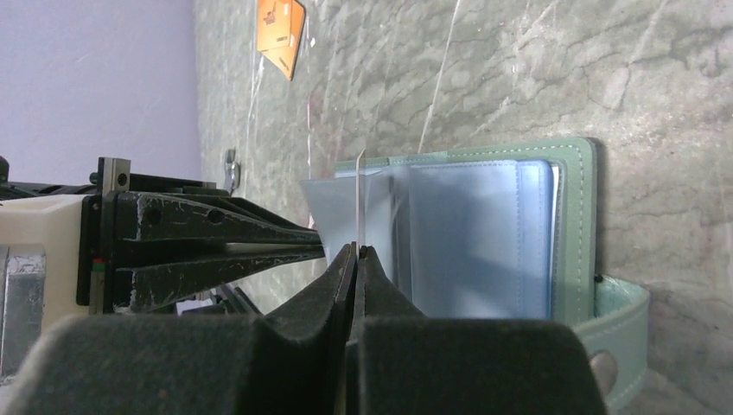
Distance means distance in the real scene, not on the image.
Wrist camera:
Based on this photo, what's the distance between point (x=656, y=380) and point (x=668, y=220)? A straight line from point (x=656, y=380) to point (x=668, y=220) would be 44 millimetres long.
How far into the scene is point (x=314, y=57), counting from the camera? Point (x=314, y=57) is at a depth of 267 millimetres.
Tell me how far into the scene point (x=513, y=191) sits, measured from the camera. The z-distance from the camera to point (x=513, y=191) is 133 millimetres.
